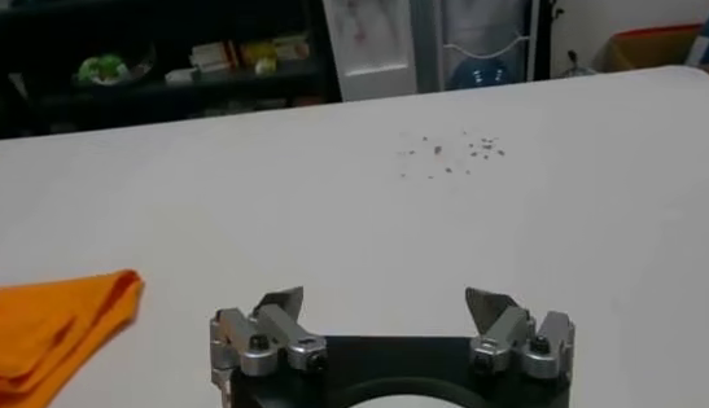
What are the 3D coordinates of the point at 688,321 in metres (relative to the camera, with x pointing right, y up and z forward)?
(0.221, -0.078, 0.277)

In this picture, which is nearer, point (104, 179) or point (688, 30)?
point (104, 179)

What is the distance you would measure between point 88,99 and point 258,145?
1.70 metres

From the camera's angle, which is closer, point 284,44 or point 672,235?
point 672,235

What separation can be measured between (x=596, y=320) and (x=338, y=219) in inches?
9.25

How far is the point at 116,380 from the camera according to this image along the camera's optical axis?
324mm

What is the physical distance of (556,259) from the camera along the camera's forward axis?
337 mm

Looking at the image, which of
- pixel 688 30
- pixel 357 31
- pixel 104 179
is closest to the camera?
pixel 104 179

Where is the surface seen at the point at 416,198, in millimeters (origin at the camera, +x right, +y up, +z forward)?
(62, 5, 428)

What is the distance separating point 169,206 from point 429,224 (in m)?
0.30

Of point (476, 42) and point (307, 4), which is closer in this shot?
point (307, 4)

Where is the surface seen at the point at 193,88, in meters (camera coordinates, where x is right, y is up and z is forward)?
(-0.674, 0.484, 1.805)

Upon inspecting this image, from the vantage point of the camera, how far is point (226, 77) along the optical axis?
1803mm

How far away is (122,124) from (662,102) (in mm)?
2329

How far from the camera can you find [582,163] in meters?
0.42

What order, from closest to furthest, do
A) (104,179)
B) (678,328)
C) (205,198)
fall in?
(678,328), (205,198), (104,179)

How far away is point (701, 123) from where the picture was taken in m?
0.44

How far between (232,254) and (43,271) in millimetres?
206

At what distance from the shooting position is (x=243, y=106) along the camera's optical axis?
2.04 meters

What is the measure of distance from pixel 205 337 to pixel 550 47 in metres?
1.80

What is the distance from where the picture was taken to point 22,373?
339mm

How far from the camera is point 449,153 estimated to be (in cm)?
48.0

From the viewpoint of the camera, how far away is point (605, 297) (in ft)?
0.99
